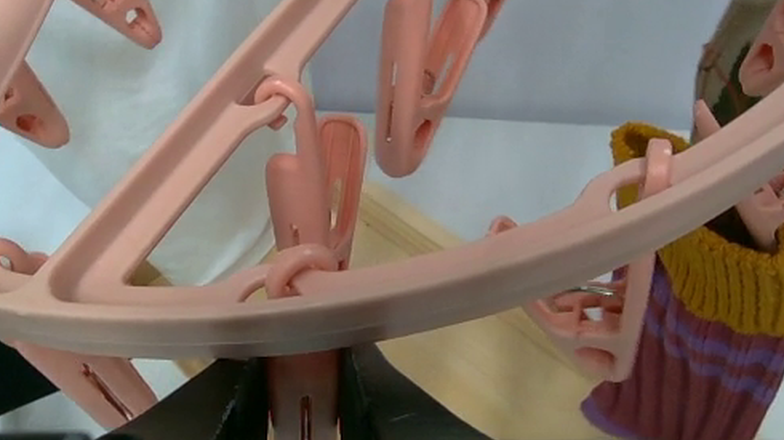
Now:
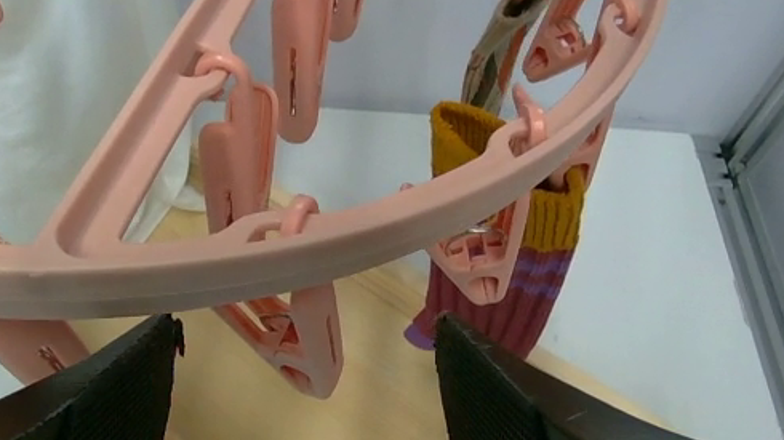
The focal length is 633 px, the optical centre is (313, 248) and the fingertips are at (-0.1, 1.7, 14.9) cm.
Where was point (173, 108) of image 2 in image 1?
[215, 139]
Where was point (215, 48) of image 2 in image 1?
[280, 71]
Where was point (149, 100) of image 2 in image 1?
[189, 130]
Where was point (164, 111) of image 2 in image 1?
[203, 142]
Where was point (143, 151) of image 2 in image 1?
[169, 187]
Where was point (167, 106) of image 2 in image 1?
[208, 137]
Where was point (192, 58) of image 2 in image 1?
[258, 81]
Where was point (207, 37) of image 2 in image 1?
[275, 58]
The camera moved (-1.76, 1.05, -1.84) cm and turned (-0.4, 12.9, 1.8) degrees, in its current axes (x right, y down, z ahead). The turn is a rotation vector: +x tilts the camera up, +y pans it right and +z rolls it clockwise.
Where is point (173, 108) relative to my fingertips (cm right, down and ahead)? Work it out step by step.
In image 1: (215, 139)
Lens distortion: small
Without the rotation = (215, 139) rotated by (0.4, -12.9, -1.8) degrees = (57, 133)
Parallax in x = 57 − 173 = -116 px
Pixels from centre = 57 − 313 = -256 px
Depth = (focal length × move right − pixels from centre × move ahead) / parallax = (633 × (-1.76) − (-256) × (-1.84)) / (-116) = (-1114.08 − 471.04) / (-116) = -1585.12 / (-116) = 13.7 cm
Right of the camera = (x − centre x) × depth / focal length = (173 − 313) × 13.7 / 633 = -3.0 cm
Down from the camera = (y − centre y) × depth / focal length = (108 − 248) × 13.7 / 633 = -3.0 cm
From the fingertips = (right, down, depth) − fingertips = (-3.0, -3.0, 13.7) − (-0.1, 1.7, 14.9) = (-2.9, -4.7, -1.2) cm
Between the fingers? no
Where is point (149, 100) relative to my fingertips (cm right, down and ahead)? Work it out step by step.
In image 1: (189, 130)
Lens distortion: small
Without the rotation = (189, 130) rotated by (0.4, -12.9, -1.8) degrees = (27, 123)
Parallax in x = 27 − 149 = -122 px
Pixels from centre = 27 − 313 = -286 px
Depth = (focal length × move right − pixels from centre × move ahead) / parallax = (633 × (-1.76) − (-286) × (-1.84)) / (-122) = (-1114.08 − 526.24) / (-122) = -1640.32 / (-122) = 13.4 cm
Right of the camera = (x − centre x) × depth / focal length = (149 − 313) × 13.4 / 633 = -3.5 cm
Down from the camera = (y − centre y) × depth / focal length = (100 − 248) × 13.4 / 633 = -3.1 cm
From the fingertips = (right, down, depth) − fingertips = (-3.5, -3.1, 13.4) − (-0.1, 1.7, 14.9) = (-3.4, -4.8, -1.5) cm
Between the fingers? no
